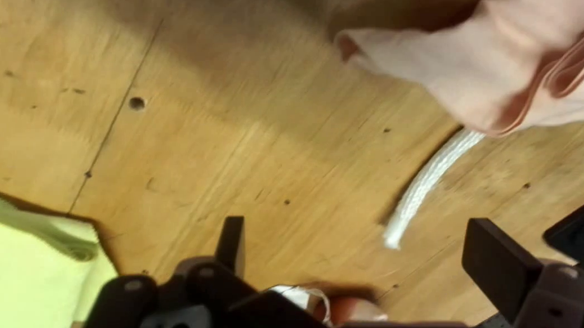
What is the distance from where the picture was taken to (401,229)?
0.351m

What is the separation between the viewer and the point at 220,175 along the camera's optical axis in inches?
11.76

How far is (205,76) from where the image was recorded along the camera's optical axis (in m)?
0.249

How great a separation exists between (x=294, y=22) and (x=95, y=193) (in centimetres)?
18.7

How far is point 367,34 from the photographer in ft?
0.780

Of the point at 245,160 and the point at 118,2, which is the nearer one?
the point at 118,2

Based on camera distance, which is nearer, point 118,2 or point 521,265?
point 521,265

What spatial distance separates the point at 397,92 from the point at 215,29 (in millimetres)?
123

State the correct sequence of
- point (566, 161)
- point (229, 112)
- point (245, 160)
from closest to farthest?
point (229, 112) → point (245, 160) → point (566, 161)

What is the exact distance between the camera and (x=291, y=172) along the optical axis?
0.306 metres

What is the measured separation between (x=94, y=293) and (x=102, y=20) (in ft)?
0.762

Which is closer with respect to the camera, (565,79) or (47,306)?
(565,79)

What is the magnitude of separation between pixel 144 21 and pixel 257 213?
0.546 ft

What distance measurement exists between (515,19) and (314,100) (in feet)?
0.395

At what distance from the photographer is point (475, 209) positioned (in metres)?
0.358

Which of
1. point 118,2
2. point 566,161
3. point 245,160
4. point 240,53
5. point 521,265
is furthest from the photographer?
point 566,161

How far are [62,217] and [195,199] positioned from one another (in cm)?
10.1

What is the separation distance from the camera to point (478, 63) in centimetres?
23.6

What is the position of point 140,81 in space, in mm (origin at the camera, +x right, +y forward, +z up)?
(-91, 245, 49)

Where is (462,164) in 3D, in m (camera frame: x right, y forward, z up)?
(0.131, 0.321, -0.001)

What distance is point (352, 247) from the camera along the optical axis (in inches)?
14.57

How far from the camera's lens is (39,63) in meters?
0.231

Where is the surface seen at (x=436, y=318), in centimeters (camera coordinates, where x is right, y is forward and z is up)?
(16.4, 47.0, -17.7)
